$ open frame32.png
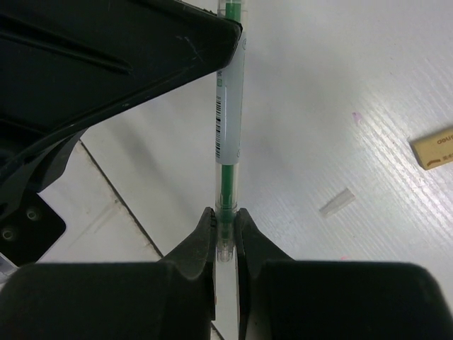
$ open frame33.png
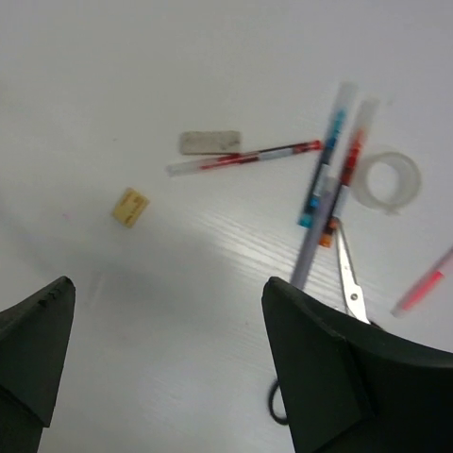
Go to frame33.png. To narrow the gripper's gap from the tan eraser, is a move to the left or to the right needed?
Left.

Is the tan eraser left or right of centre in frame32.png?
Right.

